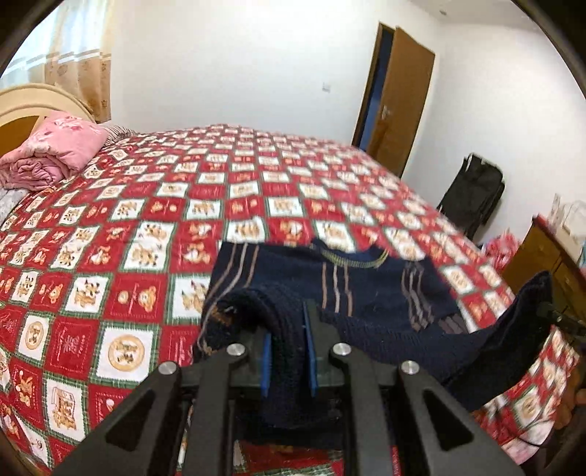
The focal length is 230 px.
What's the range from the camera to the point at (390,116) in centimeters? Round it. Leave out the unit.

189

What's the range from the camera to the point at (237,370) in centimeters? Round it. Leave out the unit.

7

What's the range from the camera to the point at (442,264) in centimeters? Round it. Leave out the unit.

45

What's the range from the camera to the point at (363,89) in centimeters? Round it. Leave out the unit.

187

